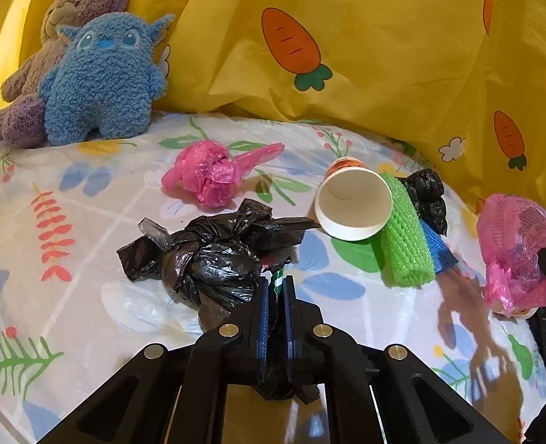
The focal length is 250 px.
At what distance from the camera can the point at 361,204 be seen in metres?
0.22

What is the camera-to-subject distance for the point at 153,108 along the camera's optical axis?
0.33 meters

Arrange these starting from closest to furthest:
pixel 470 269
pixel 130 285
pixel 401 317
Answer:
pixel 130 285 → pixel 401 317 → pixel 470 269

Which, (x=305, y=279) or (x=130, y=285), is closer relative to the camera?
(x=130, y=285)

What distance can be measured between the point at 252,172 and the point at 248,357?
22.9 centimetres

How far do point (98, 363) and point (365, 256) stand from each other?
0.754ft

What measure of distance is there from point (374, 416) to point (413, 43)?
1.378 ft

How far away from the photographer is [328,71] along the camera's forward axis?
34.7cm

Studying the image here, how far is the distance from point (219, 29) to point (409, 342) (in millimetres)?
391

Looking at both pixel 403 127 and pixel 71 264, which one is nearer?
pixel 71 264

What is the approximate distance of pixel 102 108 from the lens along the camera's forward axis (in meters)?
0.23

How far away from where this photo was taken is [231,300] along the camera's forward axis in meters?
0.12

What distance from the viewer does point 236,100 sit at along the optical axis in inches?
12.89

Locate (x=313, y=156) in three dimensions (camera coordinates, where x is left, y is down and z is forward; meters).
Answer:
(-0.058, -0.094, 0.337)

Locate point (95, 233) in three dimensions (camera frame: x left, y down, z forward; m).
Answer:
(0.143, 0.009, 0.157)

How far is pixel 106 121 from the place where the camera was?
0.24m

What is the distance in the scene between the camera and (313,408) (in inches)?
4.23

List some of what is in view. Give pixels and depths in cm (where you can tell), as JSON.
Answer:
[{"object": "green foam net sleeve", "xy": [406, 230]}, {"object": "crumpled black plastic bag", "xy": [207, 266], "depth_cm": 12.5}, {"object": "small knotted pink bag wad", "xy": [211, 170], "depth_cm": 19.2}, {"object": "flowered white plastic sheet", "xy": [80, 194], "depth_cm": 18.1}]
